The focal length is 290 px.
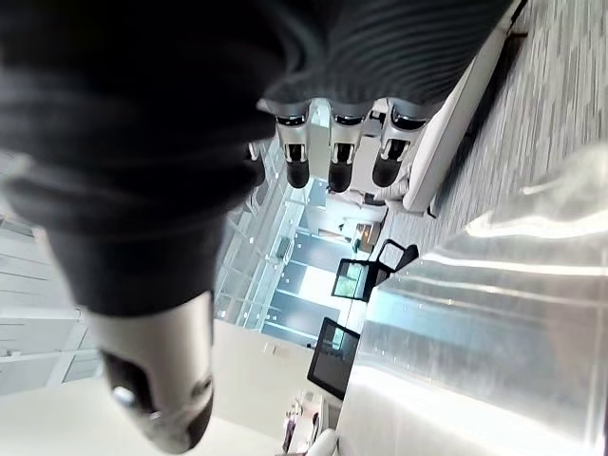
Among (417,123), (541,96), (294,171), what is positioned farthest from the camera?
(541,96)

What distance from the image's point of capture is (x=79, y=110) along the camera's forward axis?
47 millimetres

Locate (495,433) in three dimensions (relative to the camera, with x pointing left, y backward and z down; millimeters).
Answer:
(-76, -110, 75)

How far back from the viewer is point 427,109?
107mm

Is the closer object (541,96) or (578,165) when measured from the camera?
(578,165)

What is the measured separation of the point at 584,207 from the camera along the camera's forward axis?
9.3 cm

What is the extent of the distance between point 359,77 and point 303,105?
36 millimetres

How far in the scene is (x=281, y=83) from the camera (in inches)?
2.78

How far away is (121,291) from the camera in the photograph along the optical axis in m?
0.06

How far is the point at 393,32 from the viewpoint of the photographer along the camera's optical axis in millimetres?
69

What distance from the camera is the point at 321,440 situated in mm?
465

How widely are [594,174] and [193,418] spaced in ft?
0.48

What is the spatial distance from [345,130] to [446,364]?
0.471 feet

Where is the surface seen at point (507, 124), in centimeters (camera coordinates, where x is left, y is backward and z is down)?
(-126.7, -172.6, -68.6)

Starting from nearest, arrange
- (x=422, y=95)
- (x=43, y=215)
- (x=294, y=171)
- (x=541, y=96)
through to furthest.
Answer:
(x=43, y=215)
(x=422, y=95)
(x=294, y=171)
(x=541, y=96)

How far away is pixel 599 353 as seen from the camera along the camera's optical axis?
0.242 feet

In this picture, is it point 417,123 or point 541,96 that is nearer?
point 417,123

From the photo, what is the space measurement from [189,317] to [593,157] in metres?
0.14

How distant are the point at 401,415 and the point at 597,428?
0.18 metres

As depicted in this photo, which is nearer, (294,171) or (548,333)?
(548,333)

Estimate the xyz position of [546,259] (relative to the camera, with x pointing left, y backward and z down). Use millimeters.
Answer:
(-90, -104, 8)

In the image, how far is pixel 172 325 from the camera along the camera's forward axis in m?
0.06
